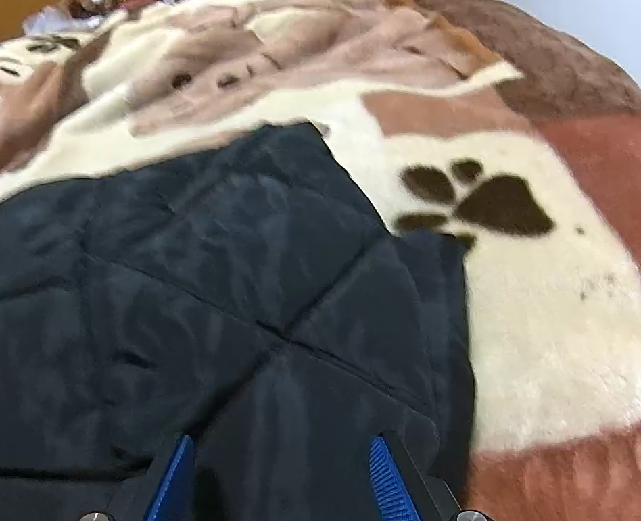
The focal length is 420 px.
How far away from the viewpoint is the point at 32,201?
20.7cm

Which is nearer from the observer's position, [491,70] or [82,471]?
[82,471]

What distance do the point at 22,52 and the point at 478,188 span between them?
2.708ft

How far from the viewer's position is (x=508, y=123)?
1.136 feet

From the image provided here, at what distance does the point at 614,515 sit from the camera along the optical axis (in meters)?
0.135

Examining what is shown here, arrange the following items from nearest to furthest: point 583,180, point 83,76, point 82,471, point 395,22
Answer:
point 82,471 → point 583,180 → point 83,76 → point 395,22

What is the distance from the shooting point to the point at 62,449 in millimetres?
117

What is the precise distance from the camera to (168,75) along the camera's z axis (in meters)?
0.544

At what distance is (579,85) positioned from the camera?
37.2cm

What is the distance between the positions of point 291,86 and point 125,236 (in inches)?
14.90

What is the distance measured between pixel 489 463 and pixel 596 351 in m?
0.090

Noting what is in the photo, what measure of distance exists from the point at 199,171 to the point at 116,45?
0.579 meters

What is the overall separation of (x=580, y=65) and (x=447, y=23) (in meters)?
0.245

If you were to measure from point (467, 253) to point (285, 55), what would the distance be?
0.451 meters

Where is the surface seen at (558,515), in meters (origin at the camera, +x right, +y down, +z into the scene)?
(0.117, 0.111, 0.145)

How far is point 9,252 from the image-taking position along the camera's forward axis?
0.180 metres

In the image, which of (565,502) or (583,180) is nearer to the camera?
(565,502)

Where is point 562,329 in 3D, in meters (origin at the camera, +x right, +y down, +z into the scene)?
(0.139, 0.033, 0.207)

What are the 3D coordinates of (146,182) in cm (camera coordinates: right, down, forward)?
(-9.3, -4.6, 21.2)

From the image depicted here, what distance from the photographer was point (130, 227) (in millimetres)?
191

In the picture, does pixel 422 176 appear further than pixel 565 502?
Yes

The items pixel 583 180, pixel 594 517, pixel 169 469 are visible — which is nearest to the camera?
pixel 169 469

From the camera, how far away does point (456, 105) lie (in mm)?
390
